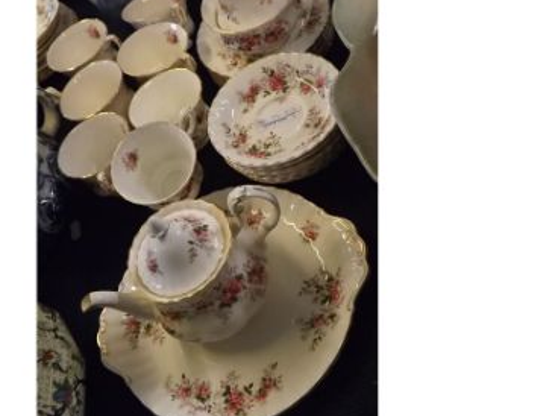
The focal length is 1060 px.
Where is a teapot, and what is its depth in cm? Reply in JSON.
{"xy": [199, 266], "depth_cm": 93.8}
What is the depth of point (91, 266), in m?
1.109
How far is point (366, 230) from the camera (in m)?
1.023
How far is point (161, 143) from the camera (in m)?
1.147
